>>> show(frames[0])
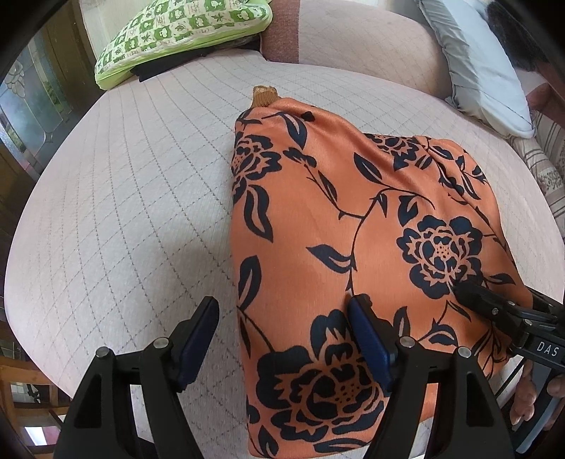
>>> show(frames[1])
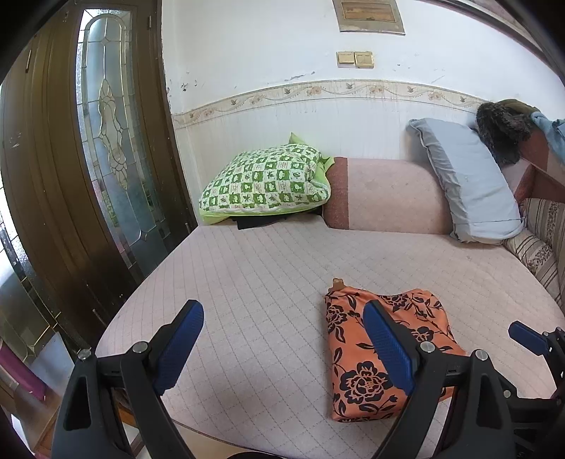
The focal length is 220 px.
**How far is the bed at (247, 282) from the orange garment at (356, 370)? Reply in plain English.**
Somewhere around 378 millimetres.

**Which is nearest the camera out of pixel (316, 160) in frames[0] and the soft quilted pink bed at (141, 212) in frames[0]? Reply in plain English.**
That would be pixel (316, 160) in frames[0].

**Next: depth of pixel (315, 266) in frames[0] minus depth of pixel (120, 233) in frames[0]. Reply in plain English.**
Just about -79 millimetres.

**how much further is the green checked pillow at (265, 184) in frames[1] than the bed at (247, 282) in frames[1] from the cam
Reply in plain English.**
Around 141 millimetres, I think.

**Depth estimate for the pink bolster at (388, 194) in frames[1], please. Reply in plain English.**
About 728 millimetres from the camera.

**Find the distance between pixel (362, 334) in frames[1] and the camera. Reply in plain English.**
I'd say 324 millimetres.

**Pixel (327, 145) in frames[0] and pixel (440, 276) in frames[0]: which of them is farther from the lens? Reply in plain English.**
Pixel (327, 145) in frames[0] is more distant.

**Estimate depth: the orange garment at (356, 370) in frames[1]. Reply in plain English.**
The camera is 273 millimetres from the orange garment at (356, 370) in frames[1].

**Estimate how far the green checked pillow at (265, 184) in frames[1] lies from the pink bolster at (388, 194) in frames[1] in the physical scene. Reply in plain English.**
Close to 452 millimetres.

